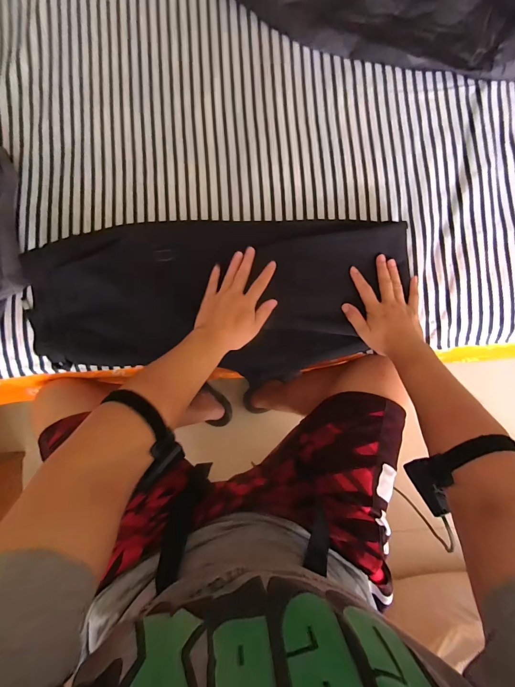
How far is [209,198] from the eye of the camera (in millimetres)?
586

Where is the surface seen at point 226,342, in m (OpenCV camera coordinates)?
(-0.047, -0.001, 0.480)

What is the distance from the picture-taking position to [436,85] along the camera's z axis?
60.8 centimetres

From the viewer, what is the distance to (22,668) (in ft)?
0.583

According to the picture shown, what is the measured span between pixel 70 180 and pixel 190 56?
0.332m

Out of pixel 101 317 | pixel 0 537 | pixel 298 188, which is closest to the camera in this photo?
pixel 0 537

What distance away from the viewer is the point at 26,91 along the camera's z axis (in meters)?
0.614

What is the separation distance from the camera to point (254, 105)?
1.972ft

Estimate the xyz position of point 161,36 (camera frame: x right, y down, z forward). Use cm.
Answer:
(-18.6, -59.6, 61.5)

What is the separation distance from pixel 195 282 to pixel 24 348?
317mm

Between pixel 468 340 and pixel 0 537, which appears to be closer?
pixel 0 537

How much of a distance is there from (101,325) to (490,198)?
727 millimetres

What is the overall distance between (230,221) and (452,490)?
1.717ft

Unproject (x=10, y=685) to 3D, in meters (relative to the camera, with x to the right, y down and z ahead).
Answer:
(-0.133, 0.184, 0.170)

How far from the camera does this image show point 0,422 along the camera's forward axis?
1.051 meters

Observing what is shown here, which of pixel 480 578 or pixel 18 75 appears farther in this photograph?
pixel 18 75

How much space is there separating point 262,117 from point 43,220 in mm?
446

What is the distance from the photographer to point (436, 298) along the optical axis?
57.0 cm

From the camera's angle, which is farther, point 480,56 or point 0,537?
point 480,56

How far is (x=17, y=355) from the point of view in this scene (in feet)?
1.801

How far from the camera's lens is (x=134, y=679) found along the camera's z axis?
19.8cm

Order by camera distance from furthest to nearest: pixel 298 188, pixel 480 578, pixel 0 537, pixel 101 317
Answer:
pixel 298 188
pixel 101 317
pixel 480 578
pixel 0 537

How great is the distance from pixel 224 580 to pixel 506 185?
0.773 meters
